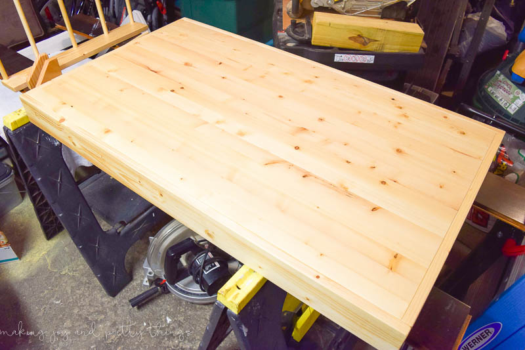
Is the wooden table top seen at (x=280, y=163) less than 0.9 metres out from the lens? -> no
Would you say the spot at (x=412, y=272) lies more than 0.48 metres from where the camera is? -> yes
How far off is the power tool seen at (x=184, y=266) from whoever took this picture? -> 1.97 metres
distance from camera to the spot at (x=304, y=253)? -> 1.12 metres
